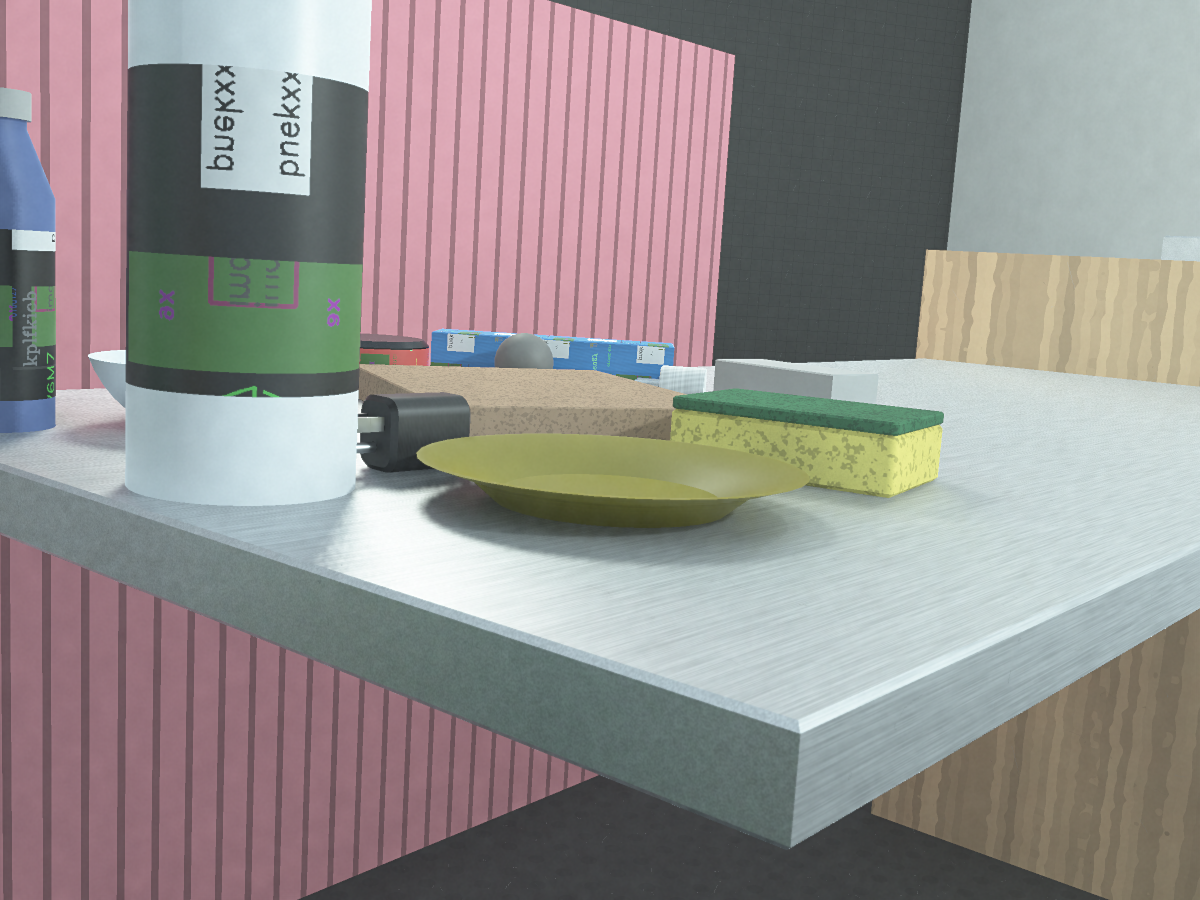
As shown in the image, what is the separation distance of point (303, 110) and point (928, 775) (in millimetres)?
1458

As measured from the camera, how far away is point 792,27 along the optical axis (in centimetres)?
400.8

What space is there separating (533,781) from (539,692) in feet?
4.72

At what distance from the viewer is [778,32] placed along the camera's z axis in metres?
4.00

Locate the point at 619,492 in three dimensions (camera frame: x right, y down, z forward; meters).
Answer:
(0.008, 0.017, 0.511)

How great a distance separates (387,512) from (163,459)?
0.08 metres

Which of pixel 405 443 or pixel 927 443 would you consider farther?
pixel 927 443

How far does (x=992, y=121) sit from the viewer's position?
406.2 cm

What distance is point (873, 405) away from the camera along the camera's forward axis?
2.052 feet

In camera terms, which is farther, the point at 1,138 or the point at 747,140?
the point at 747,140

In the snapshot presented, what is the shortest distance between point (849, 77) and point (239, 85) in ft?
12.89

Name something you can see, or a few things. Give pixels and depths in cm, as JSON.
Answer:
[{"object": "plate", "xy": [612, 477], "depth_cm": 54.6}]

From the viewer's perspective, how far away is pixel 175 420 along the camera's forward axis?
0.46m

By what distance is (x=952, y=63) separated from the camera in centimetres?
419.6

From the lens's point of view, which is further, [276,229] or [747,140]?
[747,140]

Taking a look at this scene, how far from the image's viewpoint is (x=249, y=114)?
0.44 meters

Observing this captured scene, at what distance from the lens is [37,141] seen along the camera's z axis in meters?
1.08

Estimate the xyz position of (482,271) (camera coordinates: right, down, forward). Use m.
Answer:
(-0.140, -0.213, 1.498)
